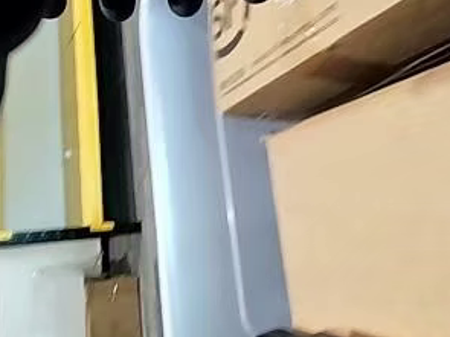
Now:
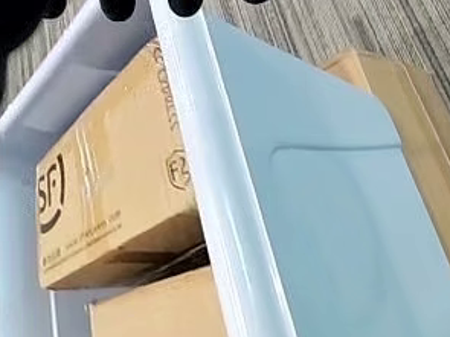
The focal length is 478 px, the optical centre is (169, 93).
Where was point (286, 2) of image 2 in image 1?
out of view
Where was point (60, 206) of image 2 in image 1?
[243, 24]
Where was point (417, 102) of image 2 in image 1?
out of view
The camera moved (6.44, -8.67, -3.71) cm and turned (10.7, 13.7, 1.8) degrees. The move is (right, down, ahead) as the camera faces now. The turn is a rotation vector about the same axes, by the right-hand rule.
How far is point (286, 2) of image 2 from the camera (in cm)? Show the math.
Match in image 1: out of view, so can't triangulate
Depth ≈ 70.0 cm
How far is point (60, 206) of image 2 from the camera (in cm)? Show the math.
Match in image 1: (243, 24)
Lens distortion: small
Corrected for the turn = (243, 24) rotated by (-10.7, -13.7, -1.8) degrees = (127, 114)
Disparity in y = 114 - 206 = -92 px
Pixels from centre = 114 - 93 = 21 px
Depth = (focal length * move down - pixels from centre * move ahead) / disparity = (478 * (-8.67) - 21 * (-3.71)) / (-92) = (-4144.26 - (-77.91)) / (-92) = -4066.35 / (-92) = 44.2 cm
